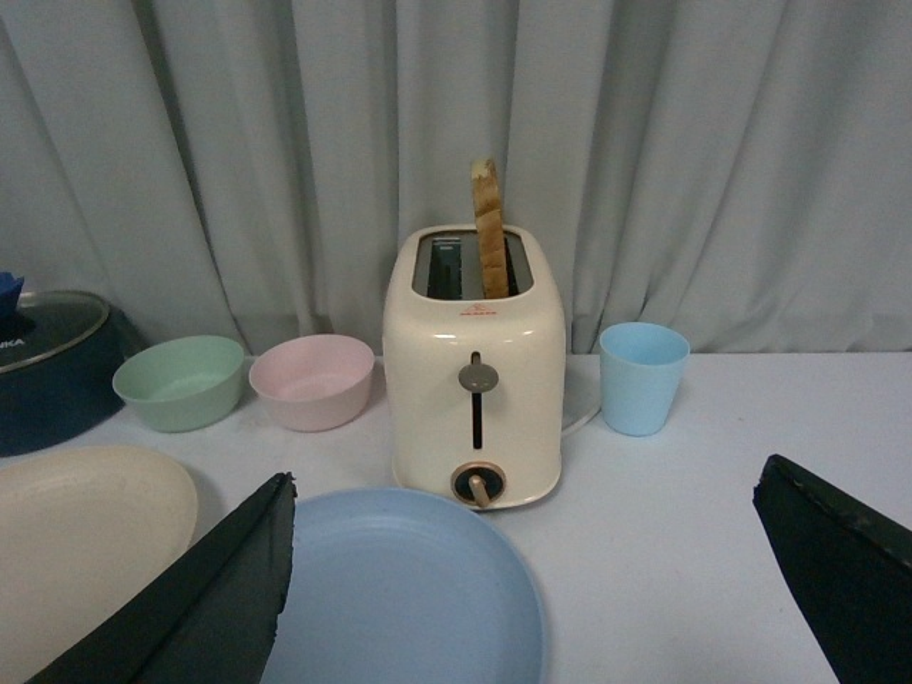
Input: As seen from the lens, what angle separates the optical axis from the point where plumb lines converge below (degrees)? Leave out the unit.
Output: 59
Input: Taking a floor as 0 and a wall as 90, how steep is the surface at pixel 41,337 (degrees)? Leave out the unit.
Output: 3
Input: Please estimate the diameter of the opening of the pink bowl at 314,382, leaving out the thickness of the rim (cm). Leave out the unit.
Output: 11
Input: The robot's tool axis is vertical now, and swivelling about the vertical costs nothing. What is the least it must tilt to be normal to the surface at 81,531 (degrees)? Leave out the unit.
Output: 2
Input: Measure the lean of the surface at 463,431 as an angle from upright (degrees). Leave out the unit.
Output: 0
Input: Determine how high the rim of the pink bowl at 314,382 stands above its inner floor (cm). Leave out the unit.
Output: 4
